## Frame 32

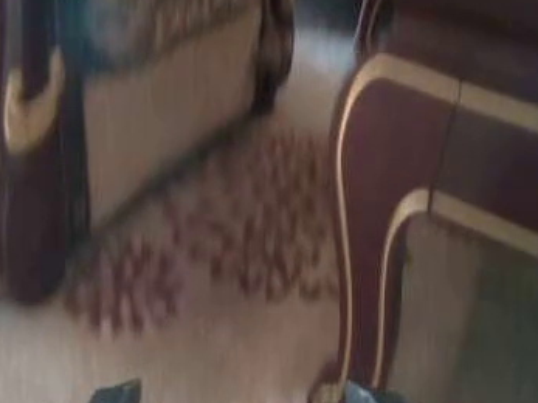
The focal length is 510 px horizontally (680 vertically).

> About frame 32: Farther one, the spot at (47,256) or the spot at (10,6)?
The more distant is the spot at (47,256).
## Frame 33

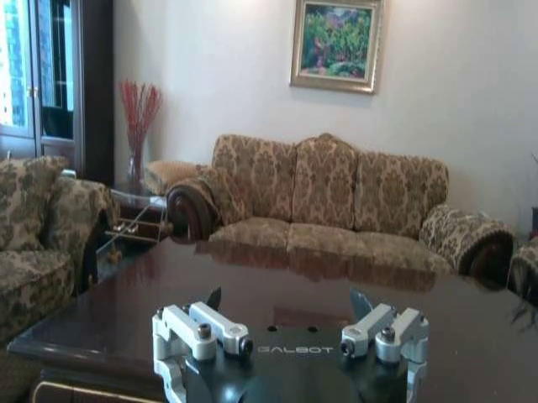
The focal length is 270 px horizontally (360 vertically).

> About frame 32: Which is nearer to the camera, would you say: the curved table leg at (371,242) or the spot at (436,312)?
The curved table leg at (371,242), it seems.
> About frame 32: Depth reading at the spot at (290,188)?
115.9 centimeters from the camera.
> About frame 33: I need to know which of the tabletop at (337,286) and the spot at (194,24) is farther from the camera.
The spot at (194,24) is more distant.
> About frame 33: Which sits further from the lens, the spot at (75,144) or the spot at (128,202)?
That would be the spot at (75,144).
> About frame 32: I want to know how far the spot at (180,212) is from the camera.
It's roughly 100.4 centimeters from the lens.
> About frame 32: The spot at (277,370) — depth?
About 75.0 centimeters.
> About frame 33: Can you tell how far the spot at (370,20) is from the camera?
Maybe 246.3 centimeters.
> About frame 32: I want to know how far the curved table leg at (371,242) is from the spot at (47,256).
roughly 48.8 centimeters
